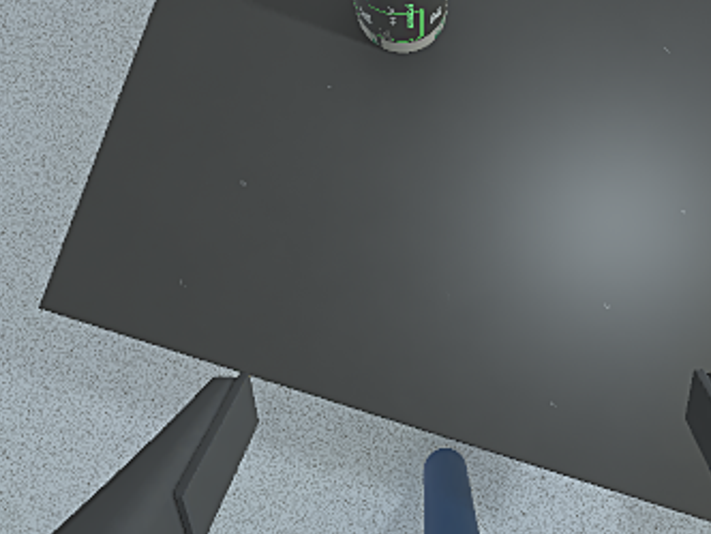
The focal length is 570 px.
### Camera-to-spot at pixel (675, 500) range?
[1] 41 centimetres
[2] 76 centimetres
1

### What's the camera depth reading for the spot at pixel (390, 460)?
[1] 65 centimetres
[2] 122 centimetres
2

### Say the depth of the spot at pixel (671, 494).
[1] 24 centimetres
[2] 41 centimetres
2

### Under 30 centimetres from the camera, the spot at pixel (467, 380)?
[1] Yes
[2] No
2

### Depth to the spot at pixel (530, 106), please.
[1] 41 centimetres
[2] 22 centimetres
1

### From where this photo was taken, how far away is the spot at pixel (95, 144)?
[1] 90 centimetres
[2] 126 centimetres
2

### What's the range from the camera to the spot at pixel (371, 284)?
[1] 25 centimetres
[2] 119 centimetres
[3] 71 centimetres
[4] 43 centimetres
4

